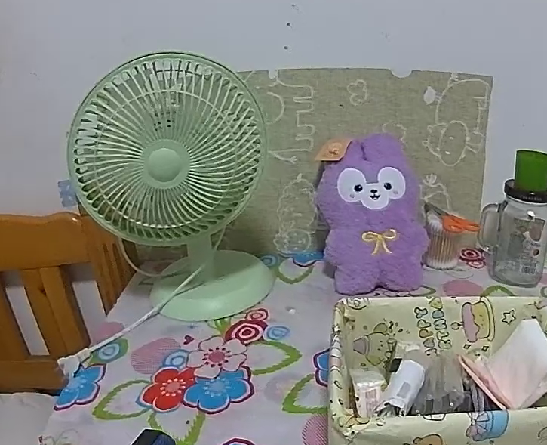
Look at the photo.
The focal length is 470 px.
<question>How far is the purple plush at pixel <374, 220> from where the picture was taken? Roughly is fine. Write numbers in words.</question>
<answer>five hundred seventy-nine millimetres</answer>
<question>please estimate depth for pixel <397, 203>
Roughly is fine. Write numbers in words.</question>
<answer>five hundred eighty-seven millimetres</answer>
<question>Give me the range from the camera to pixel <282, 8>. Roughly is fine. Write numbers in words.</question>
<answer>six hundred four millimetres</answer>
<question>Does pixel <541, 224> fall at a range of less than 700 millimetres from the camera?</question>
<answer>yes</answer>
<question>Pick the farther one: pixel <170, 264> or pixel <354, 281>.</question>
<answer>pixel <170, 264></answer>
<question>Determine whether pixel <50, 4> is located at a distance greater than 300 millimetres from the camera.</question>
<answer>yes</answer>
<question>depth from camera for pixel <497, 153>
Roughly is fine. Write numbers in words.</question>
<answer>six hundred forty-nine millimetres</answer>
